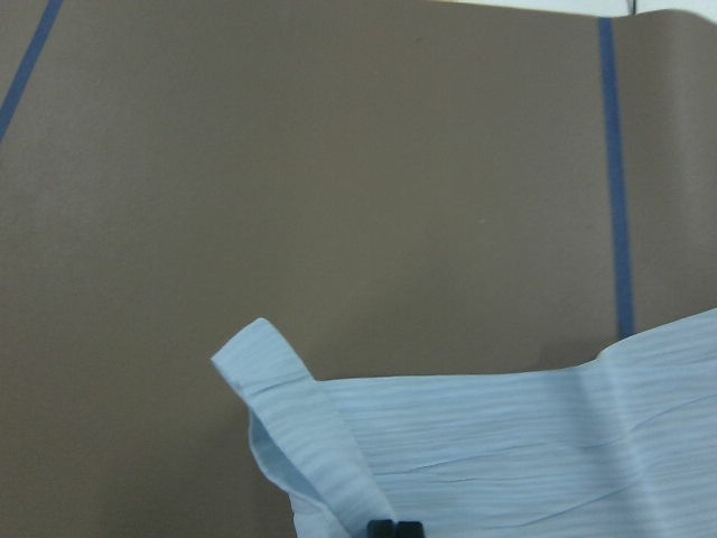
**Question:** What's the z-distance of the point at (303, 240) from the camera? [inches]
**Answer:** Looks like 12.4 inches.

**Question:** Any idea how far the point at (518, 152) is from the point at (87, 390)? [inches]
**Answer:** approx 11.5 inches

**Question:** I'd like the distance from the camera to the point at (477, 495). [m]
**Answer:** It's about 0.265 meters away.

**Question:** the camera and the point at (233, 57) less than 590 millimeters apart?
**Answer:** yes

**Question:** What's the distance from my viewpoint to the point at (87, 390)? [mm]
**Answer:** It's 279 millimeters away.

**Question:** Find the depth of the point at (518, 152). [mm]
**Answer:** That's 340 millimeters.

